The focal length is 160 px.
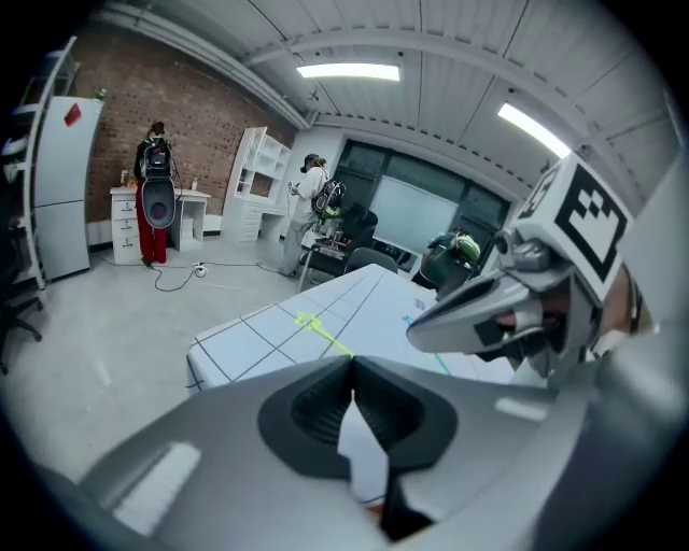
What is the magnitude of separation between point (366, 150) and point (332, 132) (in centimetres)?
78.5

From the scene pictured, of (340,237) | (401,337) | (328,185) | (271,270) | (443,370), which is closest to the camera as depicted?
(443,370)

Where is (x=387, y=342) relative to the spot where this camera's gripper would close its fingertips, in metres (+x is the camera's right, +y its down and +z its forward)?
(0.062, 0.072, 0.174)

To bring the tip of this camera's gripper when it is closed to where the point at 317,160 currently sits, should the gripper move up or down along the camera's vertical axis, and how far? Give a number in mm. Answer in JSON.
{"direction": "up", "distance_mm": 1374}

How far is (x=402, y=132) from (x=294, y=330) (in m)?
3.45

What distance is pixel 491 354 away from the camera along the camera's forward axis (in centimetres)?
12.1

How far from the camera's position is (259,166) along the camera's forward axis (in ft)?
7.57

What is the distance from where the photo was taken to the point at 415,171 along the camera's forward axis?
2.75 metres

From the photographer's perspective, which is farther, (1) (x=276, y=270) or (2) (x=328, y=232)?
(2) (x=328, y=232)

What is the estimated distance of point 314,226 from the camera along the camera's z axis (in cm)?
334.0

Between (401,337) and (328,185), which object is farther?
(328,185)

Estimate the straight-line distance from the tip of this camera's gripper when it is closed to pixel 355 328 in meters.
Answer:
0.19

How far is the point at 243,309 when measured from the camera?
1237 mm

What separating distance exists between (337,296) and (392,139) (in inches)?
128.81

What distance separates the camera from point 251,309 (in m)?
1.28

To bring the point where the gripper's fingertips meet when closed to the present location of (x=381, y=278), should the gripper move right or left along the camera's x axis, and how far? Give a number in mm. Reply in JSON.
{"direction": "right", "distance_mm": 123}

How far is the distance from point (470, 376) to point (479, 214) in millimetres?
3553

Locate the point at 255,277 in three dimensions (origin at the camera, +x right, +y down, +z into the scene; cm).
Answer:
(-108.6, 2.0, 173.4)

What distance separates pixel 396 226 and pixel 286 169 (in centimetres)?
262.5

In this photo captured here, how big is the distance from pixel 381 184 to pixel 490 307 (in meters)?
3.47

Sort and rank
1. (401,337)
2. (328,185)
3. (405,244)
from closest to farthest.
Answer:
(401,337)
(328,185)
(405,244)

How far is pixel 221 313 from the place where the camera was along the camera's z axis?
108.0cm

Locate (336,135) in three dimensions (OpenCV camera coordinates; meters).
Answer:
(-0.253, -2.781, 2.611)

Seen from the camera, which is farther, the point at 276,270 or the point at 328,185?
the point at 276,270

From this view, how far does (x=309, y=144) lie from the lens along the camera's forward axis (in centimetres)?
277.1

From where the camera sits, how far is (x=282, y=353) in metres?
0.19

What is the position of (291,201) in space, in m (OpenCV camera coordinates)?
(-1.198, -1.526, 3.080)
